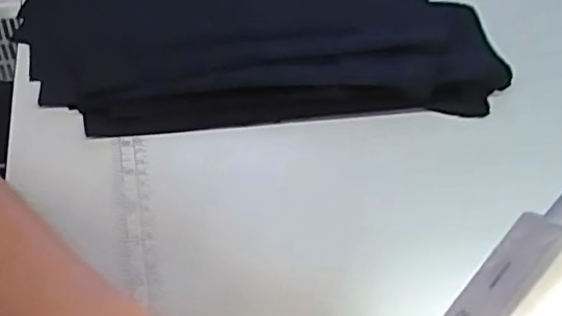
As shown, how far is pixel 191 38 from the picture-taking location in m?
0.428

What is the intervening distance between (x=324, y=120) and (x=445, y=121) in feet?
0.250

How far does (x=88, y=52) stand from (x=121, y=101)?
56 mm

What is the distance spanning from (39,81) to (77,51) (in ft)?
0.114

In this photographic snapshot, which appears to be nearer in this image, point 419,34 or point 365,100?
point 365,100

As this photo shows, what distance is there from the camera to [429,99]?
0.398 m

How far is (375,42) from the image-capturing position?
442 mm

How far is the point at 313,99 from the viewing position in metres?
0.389

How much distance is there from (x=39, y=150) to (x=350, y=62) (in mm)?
216

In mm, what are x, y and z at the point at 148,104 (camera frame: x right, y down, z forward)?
(-88, -36, 378)

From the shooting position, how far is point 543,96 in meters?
0.414

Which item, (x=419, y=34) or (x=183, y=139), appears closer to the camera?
(x=183, y=139)

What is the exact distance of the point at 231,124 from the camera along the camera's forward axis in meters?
0.378

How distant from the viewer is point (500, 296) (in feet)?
0.547

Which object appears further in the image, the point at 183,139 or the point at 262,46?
the point at 262,46

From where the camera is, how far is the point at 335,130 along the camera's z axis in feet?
1.286

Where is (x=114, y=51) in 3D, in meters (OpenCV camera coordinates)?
(-0.117, -0.075, 0.402)

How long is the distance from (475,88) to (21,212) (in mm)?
298

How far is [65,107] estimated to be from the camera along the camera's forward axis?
1.231 feet

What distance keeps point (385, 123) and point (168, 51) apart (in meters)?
0.158

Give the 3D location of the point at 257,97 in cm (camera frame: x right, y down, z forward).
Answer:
(-1.7, -3.9, 38.1)
